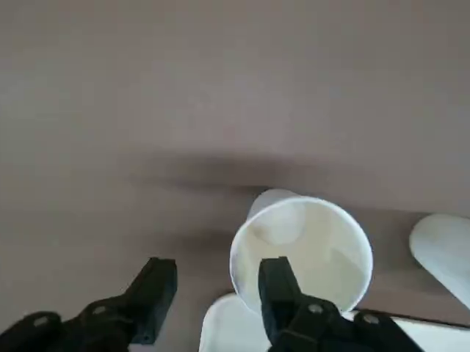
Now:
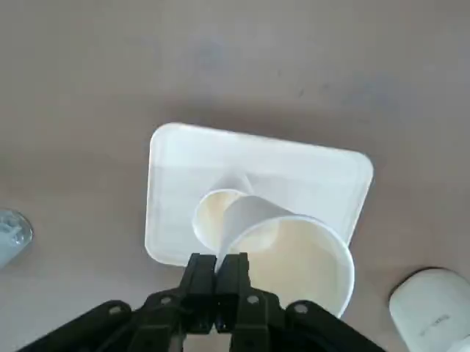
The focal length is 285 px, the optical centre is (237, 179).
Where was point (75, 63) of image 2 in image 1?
[108, 213]
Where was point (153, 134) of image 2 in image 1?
[205, 305]
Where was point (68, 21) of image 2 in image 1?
[107, 163]
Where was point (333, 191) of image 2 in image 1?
out of view
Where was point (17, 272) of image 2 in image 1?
out of view
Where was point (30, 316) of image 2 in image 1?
out of view
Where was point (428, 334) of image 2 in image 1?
out of view
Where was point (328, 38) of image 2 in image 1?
[450, 184]
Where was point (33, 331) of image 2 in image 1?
out of view
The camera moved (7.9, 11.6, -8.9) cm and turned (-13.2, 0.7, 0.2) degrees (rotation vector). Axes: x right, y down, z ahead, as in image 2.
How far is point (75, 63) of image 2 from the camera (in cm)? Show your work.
Same point in image 1: (108, 213)
Lens distortion: small
With the camera's turn undone = (108, 213) rotated by (13.2, -0.7, -0.2) degrees = (104, 148)
Parallax in y = 148 - 63 = 85 px
Pixels from centre = 148 - 179 = -31 px
Depth = (focal length * move down - pixels from centre * move ahead) / parallax = (285 * 11.6 - (-31) * (-8.9)) / 85 = (3306 - 275.9) / 85 = 3030.1 / 85 = 35.6 cm
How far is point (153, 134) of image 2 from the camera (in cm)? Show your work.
Same point in image 1: (205, 305)
Lens distortion: small
With the camera's turn undone = (205, 305) rotated by (13.2, -0.7, -0.2) degrees = (204, 233)
Parallax in y = 233 - 134 = 99 px
Pixels from centre = 233 - 179 = 54 px
Depth = (focal length * move down - pixels from centre * move ahead) / parallax = (285 * 11.6 - 54 * (-8.9)) / 99 = (3306 - (-480.6)) / 99 = 3786.6 / 99 = 38.2 cm
